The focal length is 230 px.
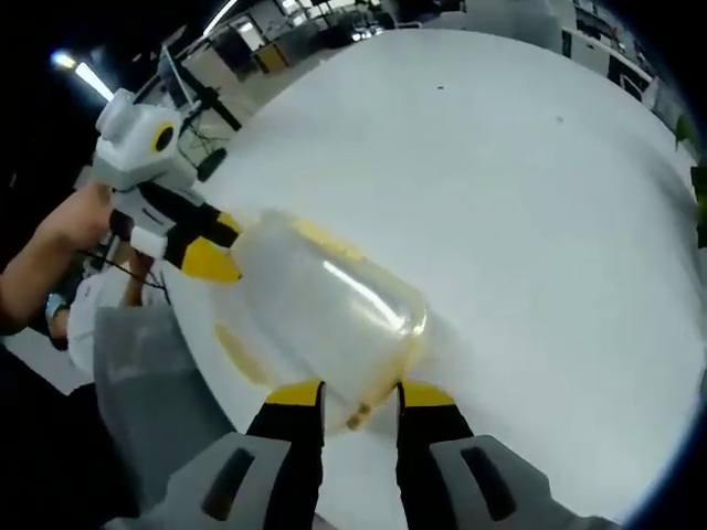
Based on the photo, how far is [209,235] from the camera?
20.6 centimetres

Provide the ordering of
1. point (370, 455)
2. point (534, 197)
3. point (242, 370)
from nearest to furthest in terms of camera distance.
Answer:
point (370, 455)
point (534, 197)
point (242, 370)

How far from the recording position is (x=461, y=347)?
0.581 feet

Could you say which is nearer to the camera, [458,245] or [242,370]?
[458,245]

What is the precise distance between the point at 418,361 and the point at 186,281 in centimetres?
40.1

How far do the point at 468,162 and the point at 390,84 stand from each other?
0.278m

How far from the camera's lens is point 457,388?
166 mm

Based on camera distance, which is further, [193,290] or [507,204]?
[193,290]

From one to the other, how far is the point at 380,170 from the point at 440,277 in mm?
154

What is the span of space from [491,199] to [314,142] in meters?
0.285

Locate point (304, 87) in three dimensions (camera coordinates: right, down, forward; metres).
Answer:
(-0.147, -0.509, 0.482)

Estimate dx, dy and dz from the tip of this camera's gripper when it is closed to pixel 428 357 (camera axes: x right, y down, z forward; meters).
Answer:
(0.048, 0.017, 0.057)

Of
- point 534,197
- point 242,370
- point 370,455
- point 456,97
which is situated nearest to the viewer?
point 370,455

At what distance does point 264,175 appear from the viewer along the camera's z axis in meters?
0.357

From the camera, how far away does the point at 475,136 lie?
243 mm

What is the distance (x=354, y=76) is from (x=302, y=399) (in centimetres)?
61.9

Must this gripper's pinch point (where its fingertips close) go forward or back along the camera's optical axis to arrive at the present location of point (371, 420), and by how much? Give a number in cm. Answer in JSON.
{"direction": "forward", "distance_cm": 5.3}

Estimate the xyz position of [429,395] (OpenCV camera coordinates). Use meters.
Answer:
(0.030, 0.052, 0.086)

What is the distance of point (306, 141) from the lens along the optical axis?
351 mm

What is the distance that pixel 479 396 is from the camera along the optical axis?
0.157m

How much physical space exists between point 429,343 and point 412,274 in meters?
0.066

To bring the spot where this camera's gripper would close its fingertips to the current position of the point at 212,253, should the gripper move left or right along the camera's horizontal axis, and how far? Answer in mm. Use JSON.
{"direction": "left", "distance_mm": 122}

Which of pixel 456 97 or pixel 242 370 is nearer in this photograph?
pixel 242 370

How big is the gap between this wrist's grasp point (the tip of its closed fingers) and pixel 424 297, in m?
0.095

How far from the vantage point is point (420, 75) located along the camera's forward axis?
33.7 cm

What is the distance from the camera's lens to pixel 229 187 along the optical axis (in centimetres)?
39.3

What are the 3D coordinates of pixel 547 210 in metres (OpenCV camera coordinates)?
(0.201, -0.067, 0.182)
